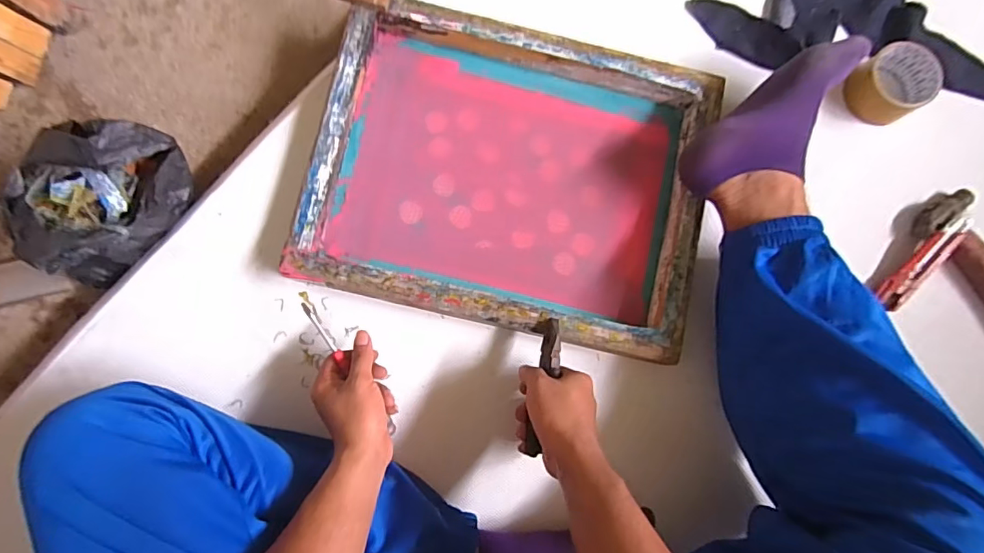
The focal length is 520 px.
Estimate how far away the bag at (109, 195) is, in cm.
58.6
